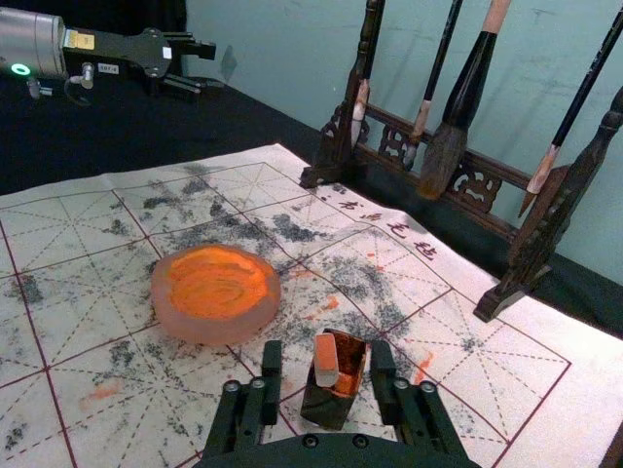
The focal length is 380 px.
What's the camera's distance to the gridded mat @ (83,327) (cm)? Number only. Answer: 25.5
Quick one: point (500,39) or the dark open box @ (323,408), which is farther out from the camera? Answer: point (500,39)
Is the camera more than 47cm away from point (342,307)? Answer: no
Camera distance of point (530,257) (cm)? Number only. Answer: 30.3
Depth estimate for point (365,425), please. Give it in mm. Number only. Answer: 224
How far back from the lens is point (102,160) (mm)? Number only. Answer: 460
